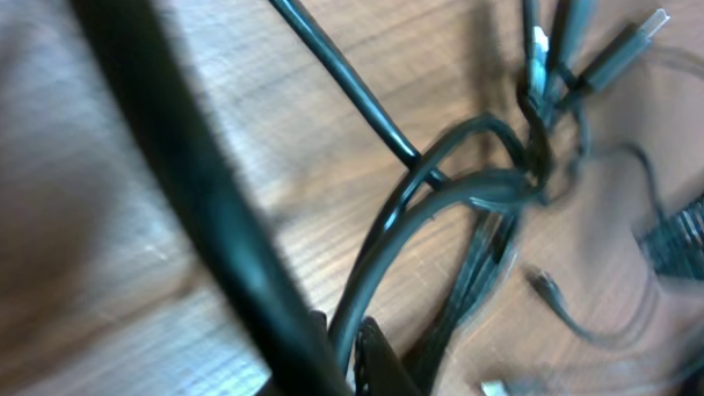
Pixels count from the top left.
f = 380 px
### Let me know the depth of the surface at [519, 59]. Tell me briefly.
It's roughly 187 mm from the lens.

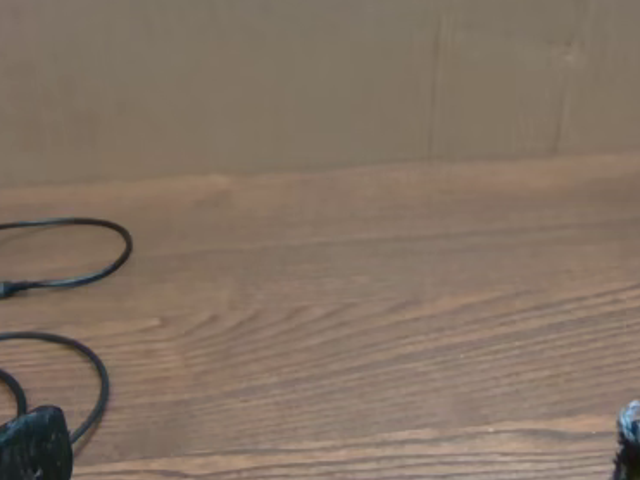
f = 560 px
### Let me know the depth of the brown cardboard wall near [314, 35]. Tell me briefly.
It's roughly 549 mm from the lens.

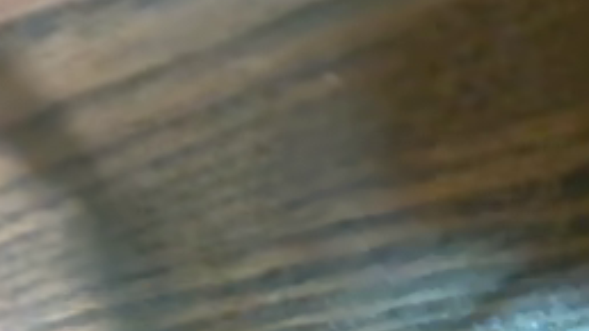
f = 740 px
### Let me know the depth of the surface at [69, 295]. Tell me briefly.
It's roughly 95 mm from the lens.

